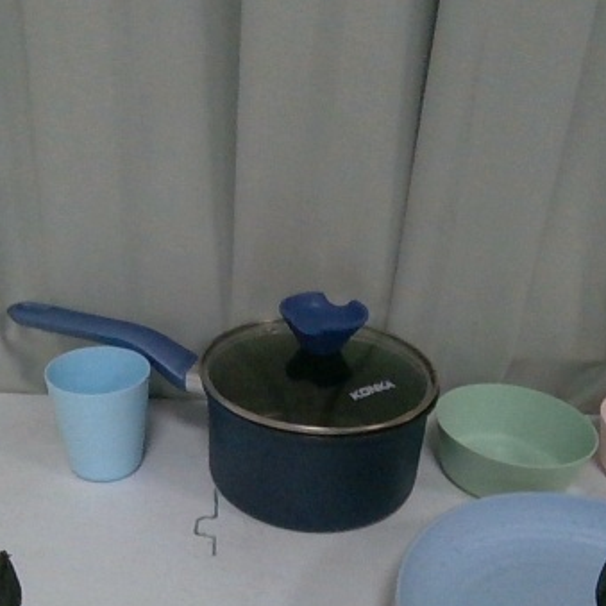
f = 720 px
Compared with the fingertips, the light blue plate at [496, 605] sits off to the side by 15.4 cm to the right.
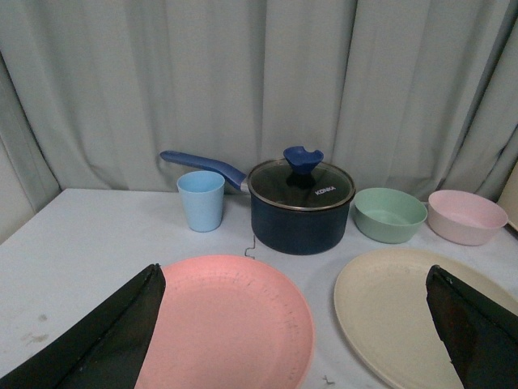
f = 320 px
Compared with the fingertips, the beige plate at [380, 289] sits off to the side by 15.5 cm to the right.
